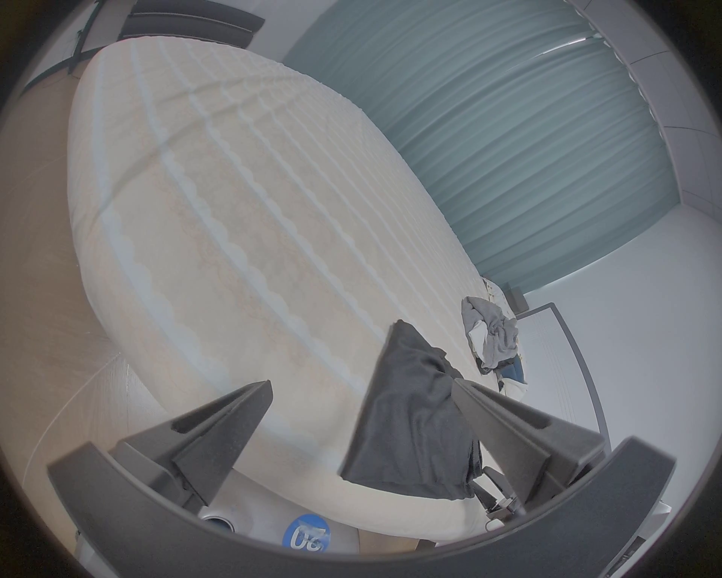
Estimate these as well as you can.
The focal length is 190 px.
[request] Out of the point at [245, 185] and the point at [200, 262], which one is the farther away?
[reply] point at [245, 185]
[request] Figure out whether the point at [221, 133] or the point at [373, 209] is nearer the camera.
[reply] point at [221, 133]
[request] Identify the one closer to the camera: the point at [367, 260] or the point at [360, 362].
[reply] point at [360, 362]
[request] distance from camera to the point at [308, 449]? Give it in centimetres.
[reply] 12.8
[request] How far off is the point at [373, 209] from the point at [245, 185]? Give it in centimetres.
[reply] 26.5
